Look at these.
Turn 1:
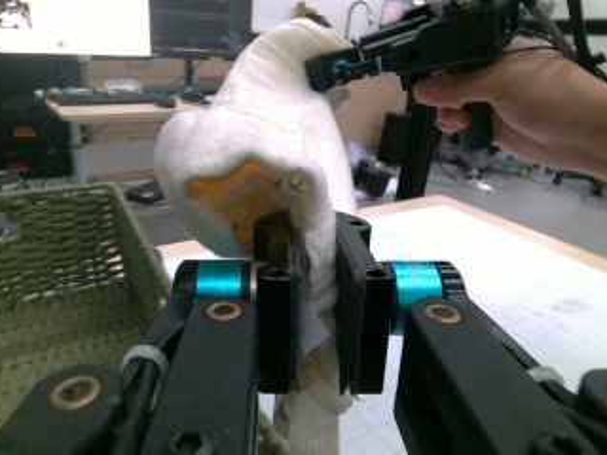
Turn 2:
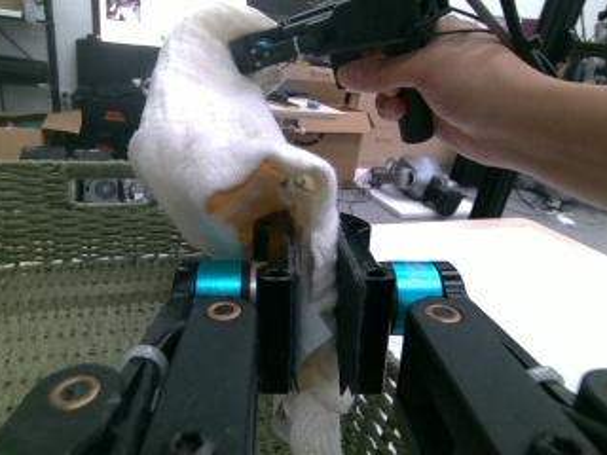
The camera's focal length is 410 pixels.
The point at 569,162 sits 230 mm from the camera.
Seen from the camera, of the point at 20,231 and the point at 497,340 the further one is the point at 20,231.
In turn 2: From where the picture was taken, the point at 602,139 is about 217 mm away.
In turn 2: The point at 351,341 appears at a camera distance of 85 mm.
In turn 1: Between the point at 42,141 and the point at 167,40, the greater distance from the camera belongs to the point at 42,141.
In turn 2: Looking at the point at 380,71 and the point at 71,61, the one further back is the point at 71,61.
